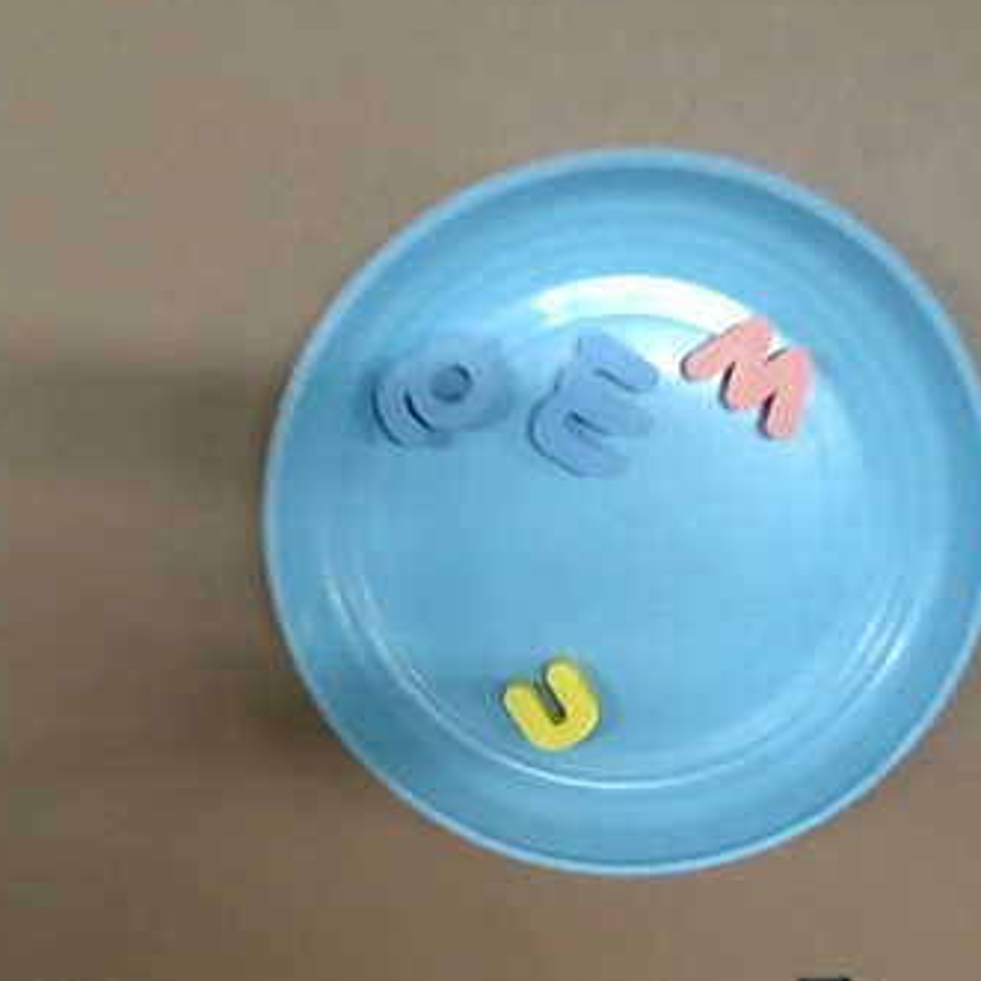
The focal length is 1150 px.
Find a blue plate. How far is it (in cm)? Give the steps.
Position in the image: (769, 623)
Edge pixels: (372, 772), (892, 253)
Apparent size = sqrt((892 - 372)**2 + (772 - 253)**2) = 735 px
Actual size ~ 19.7 cm
Distance from the camera = focal length * actual size / apparent size = 1150 * 19.7 / 735 = 30.8 cm
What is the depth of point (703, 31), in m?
0.302
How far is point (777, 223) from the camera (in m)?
0.298
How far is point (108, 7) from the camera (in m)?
0.304
